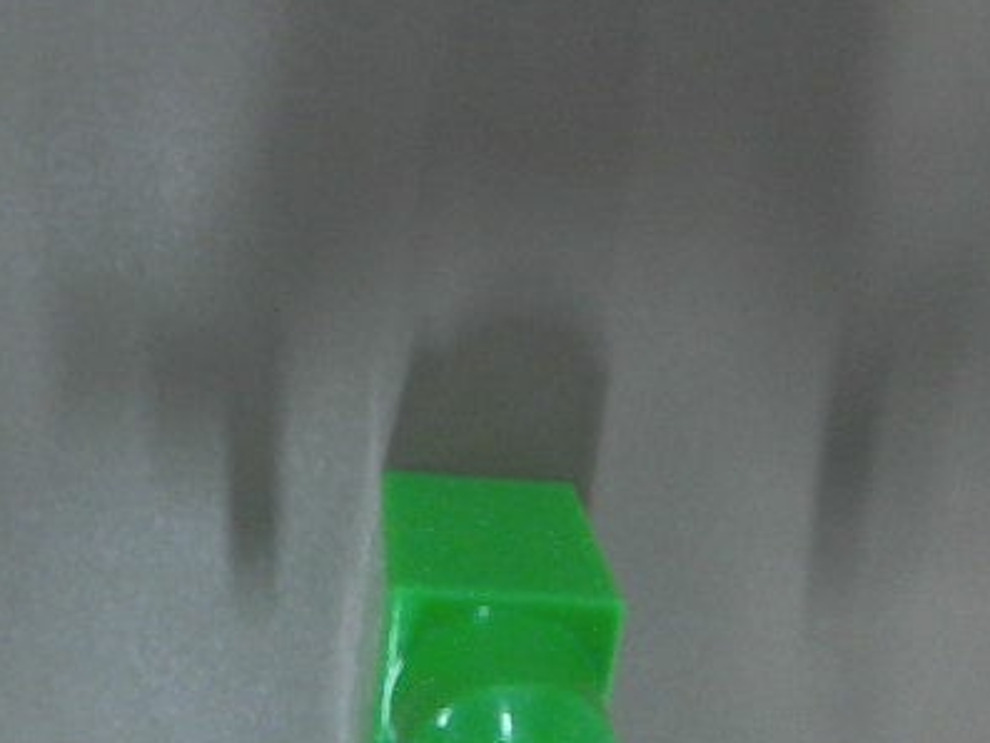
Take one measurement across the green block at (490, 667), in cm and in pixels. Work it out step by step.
True size ~ 3.0 cm
Opposite edges: (383, 661), (612, 675)
Apparent size = sqrt((612 - 383)**2 + (675 - 661)**2) = 229 px
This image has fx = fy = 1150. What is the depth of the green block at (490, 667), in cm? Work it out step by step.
Distance from the camera = focal length * true size / apparent size = 1150 * 3.0 / 229 = 15.1 cm
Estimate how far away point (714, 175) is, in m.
0.18
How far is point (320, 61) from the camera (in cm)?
17.5
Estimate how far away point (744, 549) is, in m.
0.20
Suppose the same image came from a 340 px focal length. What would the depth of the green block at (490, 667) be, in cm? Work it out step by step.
Distance from the camera = focal length * true size / apparent size = 340 * 3.0 / 229 = 4.5 cm
